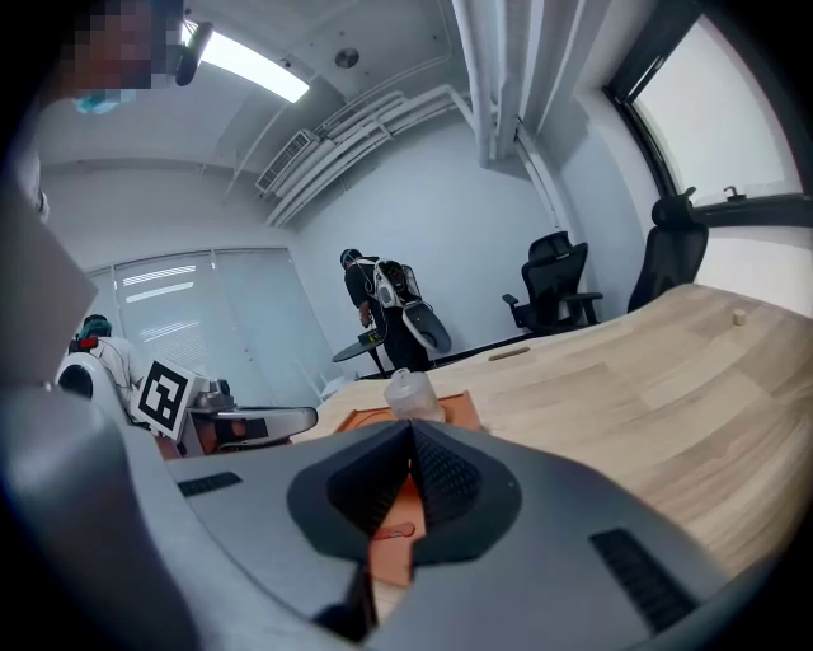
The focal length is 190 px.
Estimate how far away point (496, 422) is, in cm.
29.2
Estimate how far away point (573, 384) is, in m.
0.276
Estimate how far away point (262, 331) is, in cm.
185.1
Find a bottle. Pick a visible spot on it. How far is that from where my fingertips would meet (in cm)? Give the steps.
Where the fingertips would meet: at (397, 415), depth ~ 10.7 cm
Bottle: at (410, 397), depth ~ 23.8 cm
Forward = object depth - fingertip depth = 23.8 - 10.7 = 13.1 cm
Right of the fingertips ~ 0.9 cm
Down from the fingertips ~ 4.0 cm
Total distance = sqrt(forward**2 + right**2 + down**2) = sqrt(13.1**2 + 0.9**2 + 4.0**2) = 13.7 cm
